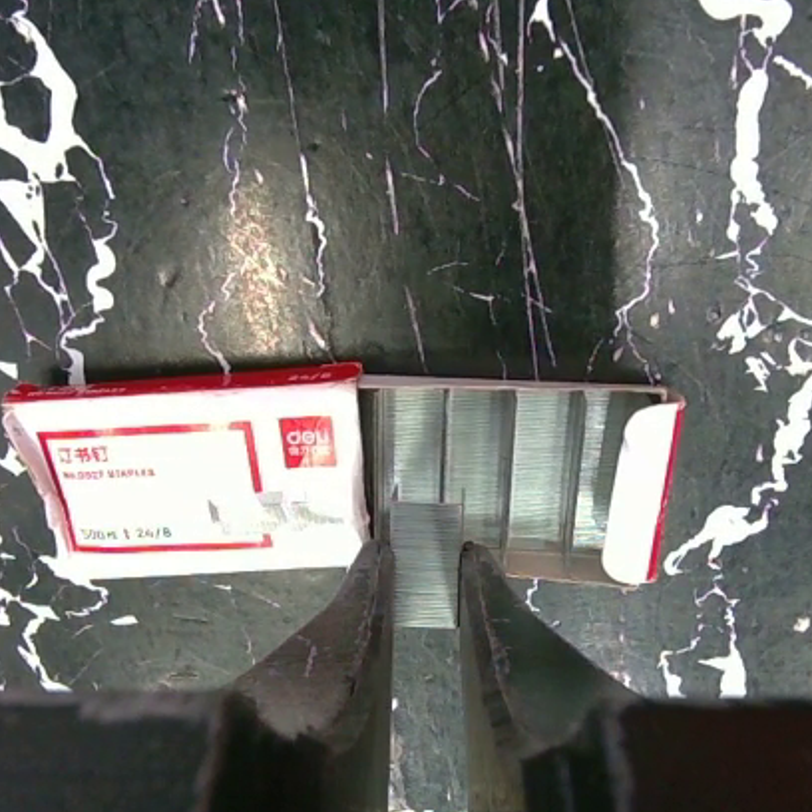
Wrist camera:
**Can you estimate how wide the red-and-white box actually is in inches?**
Approximately 1.6 inches

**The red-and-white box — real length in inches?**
Approximately 2.5 inches

